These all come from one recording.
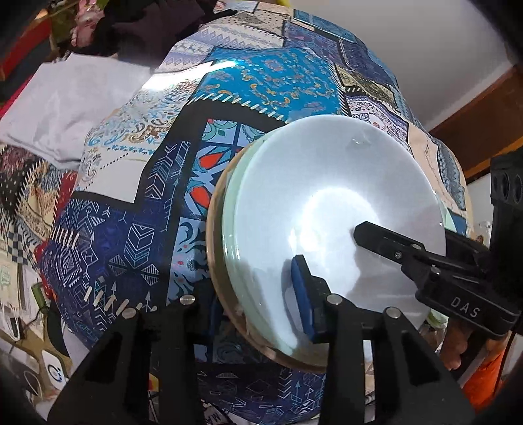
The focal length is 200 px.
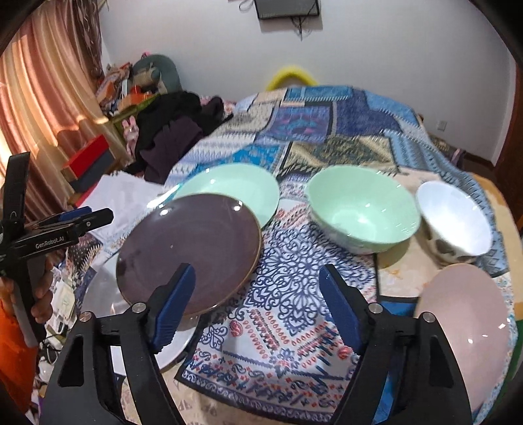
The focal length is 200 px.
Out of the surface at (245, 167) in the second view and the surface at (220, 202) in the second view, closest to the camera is the surface at (220, 202) in the second view.
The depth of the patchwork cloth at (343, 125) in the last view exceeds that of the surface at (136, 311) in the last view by 41.0 centimeters.
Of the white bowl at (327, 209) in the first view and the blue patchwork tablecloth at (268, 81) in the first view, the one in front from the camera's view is the white bowl.
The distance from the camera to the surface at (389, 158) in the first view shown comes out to 12.3 centimeters.
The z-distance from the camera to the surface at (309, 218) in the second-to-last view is 13.4 centimeters.
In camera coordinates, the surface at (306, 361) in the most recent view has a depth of 13.9 centimeters.
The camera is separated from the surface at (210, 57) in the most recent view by 111.7 centimeters.
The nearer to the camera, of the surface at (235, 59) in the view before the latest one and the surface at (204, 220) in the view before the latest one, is the surface at (204, 220) in the view before the latest one.
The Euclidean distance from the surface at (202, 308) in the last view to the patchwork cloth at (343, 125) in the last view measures 54.3 centimeters.
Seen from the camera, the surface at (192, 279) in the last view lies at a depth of 10.6 centimeters.
